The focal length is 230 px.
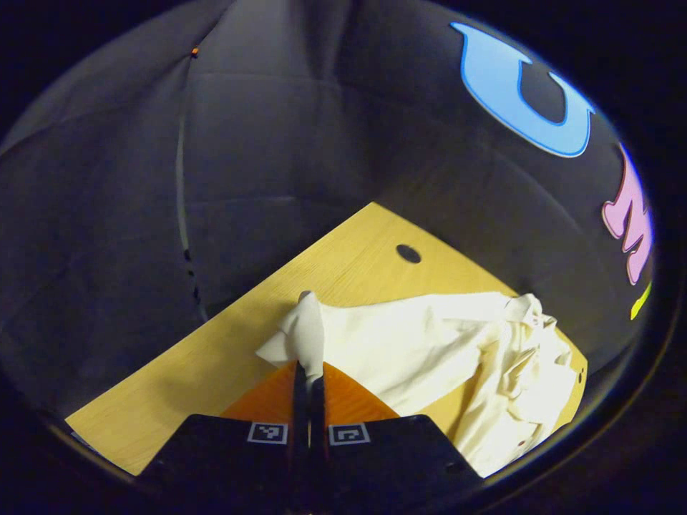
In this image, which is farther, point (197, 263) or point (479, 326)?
point (197, 263)

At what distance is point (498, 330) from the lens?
0.28 m

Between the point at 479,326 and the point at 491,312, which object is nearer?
the point at 479,326

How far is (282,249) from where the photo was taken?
67.0 centimetres

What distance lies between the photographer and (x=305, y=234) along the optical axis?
672 millimetres

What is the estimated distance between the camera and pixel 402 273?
0.37 m

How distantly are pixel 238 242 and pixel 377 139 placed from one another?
17.53 inches

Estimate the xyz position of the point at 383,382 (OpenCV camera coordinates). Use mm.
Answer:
(48, 150, 210)

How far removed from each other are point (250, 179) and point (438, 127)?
0.42 meters

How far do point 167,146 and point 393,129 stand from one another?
45.2 cm

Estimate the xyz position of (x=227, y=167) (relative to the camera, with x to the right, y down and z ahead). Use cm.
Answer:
(-23.9, -22.2, 40.4)

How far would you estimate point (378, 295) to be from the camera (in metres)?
0.32

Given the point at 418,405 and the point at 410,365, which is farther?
the point at 410,365

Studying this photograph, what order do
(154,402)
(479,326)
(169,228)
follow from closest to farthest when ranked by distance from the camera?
(154,402) < (479,326) < (169,228)

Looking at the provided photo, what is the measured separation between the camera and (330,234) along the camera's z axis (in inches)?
15.54

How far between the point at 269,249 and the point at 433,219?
45.4 cm

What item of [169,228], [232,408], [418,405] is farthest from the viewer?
[169,228]

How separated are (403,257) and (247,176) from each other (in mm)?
383

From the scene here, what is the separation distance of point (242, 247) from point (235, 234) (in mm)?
52

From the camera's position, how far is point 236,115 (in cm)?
33.4

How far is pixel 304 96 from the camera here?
0.37 meters

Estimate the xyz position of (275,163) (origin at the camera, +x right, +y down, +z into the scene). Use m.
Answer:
(-0.147, -0.245, 0.463)

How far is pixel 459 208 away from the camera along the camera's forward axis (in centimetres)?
44.1
